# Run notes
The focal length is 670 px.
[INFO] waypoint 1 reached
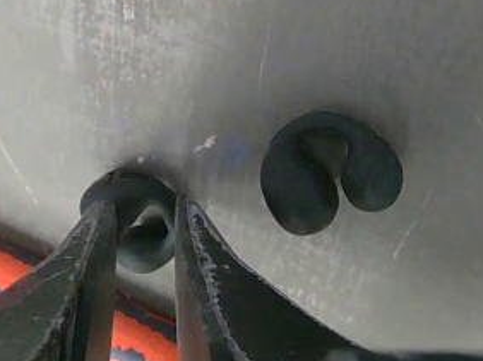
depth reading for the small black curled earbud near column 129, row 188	0.15 m.
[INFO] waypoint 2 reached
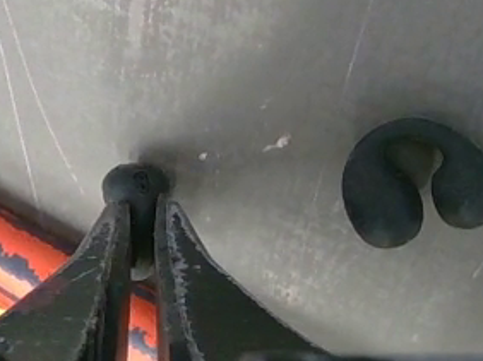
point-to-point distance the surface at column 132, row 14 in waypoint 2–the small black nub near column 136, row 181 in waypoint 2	0.04 m.
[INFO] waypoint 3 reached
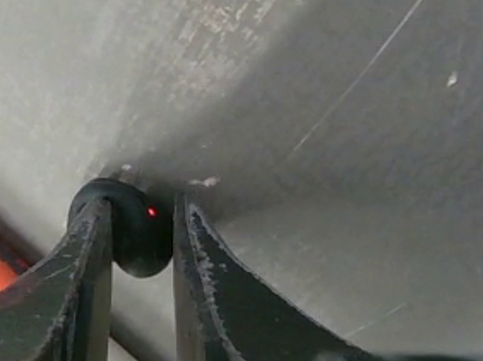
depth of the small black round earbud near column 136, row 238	0.15 m.
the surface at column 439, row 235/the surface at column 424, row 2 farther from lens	The surface at column 439, row 235.
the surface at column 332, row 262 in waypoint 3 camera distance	0.15 m.
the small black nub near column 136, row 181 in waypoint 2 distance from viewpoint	0.15 m.
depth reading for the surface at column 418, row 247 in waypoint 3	0.14 m.
